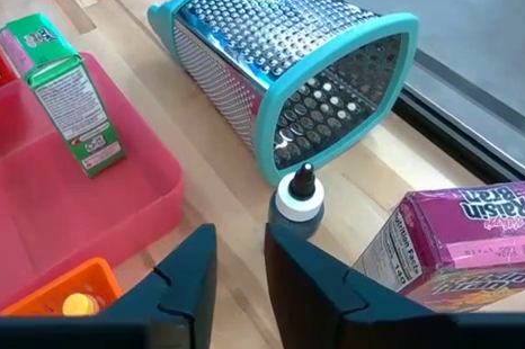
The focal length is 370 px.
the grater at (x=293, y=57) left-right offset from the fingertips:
right by 44 millimeters
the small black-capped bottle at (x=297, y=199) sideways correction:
right by 39 millimeters
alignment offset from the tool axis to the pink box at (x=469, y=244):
right by 105 millimeters and down by 29 millimeters
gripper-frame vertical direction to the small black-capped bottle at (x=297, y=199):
down
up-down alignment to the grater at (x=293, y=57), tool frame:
up by 46 millimeters
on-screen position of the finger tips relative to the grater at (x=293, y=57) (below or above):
below
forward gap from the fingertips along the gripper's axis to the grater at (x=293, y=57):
165 millimeters
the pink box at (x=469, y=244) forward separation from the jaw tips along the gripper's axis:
48 millimeters
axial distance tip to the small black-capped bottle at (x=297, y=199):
100 millimeters
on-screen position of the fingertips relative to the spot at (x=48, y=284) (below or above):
above
